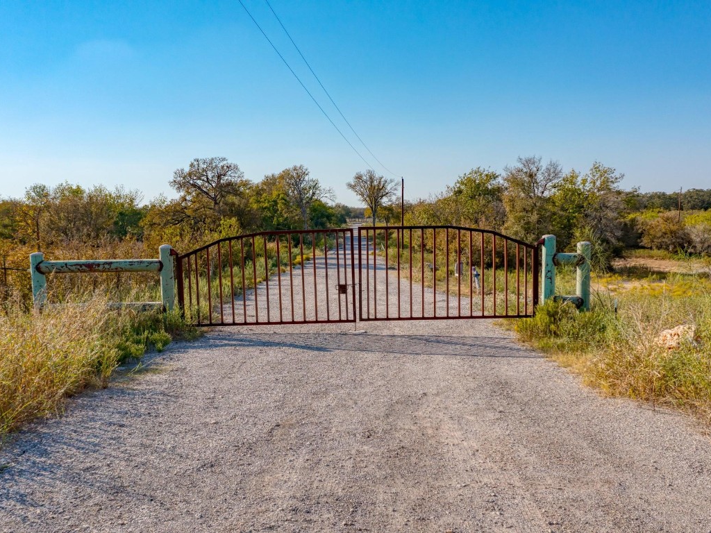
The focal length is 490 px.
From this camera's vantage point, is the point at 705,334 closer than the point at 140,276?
Yes

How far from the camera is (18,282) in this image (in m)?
8.97

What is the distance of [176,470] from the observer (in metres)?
3.42

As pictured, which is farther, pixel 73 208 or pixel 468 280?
pixel 73 208

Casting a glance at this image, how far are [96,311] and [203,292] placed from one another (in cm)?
445

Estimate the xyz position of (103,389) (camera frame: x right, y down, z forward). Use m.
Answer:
(-2.60, 1.27, 5.06)

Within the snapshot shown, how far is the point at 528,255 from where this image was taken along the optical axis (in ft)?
64.8

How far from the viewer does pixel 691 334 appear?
16.9 ft

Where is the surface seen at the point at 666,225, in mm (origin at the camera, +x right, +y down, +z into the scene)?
(21235, -2768, 33760)

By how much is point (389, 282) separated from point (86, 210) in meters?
21.7

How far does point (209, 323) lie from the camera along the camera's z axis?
7.85 metres

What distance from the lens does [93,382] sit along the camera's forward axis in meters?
5.08

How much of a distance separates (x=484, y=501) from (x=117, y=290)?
891 centimetres

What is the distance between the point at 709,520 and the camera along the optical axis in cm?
281

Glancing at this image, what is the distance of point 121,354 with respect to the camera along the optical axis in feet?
19.9

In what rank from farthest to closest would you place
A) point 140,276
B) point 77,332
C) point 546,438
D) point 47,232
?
point 47,232 → point 140,276 → point 77,332 → point 546,438

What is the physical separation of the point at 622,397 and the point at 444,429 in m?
2.01

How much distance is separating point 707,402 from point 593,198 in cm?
2658

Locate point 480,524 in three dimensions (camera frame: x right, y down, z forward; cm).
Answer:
(71, 146, 280)

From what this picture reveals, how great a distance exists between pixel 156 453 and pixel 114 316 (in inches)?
166

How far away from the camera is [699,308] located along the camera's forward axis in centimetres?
635

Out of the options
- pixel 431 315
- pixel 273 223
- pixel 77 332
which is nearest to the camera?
pixel 77 332

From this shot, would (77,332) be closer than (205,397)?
No
